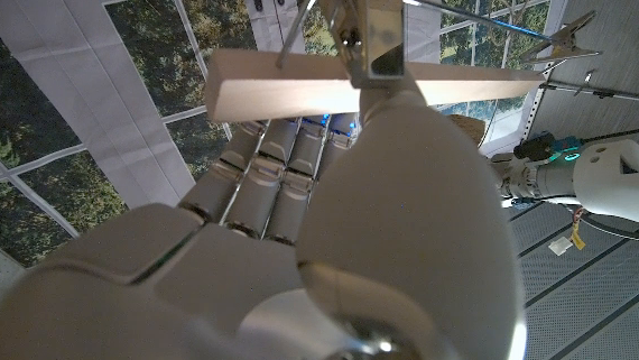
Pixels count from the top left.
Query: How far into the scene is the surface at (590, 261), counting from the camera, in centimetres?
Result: 139.3 cm
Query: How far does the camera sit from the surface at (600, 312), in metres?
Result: 1.230 m
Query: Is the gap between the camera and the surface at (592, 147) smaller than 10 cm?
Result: no
